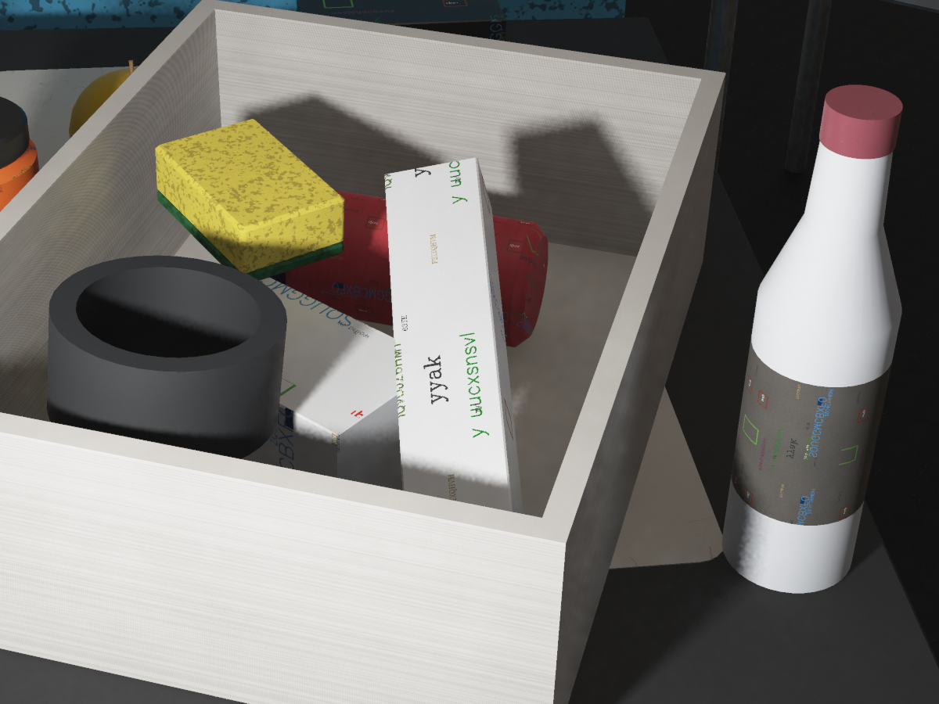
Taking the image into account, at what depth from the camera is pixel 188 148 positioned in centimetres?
90.0

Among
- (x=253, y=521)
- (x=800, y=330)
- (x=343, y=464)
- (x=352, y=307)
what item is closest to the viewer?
(x=253, y=521)

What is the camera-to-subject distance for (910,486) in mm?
1867

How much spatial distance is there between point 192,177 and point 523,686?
1.046ft

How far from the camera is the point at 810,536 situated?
0.80 meters

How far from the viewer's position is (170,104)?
0.98 metres

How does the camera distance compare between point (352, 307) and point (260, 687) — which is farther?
point (352, 307)

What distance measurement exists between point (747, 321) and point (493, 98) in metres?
0.19

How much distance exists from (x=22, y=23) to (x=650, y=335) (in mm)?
760

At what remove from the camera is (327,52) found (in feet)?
3.34

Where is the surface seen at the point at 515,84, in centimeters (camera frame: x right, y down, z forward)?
(2.5, -14.8, 99.7)

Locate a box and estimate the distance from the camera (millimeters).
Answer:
[450,339], 777 millimeters

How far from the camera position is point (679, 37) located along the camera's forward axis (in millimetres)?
2736

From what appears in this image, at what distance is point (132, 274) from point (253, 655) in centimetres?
17.3

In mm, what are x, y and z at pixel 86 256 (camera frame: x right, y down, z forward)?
(-192, -48, 908)

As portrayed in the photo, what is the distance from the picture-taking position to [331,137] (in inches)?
41.24

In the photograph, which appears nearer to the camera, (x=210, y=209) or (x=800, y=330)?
(x=800, y=330)

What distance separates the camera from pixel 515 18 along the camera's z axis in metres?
1.45

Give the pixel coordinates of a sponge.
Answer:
[250,199]
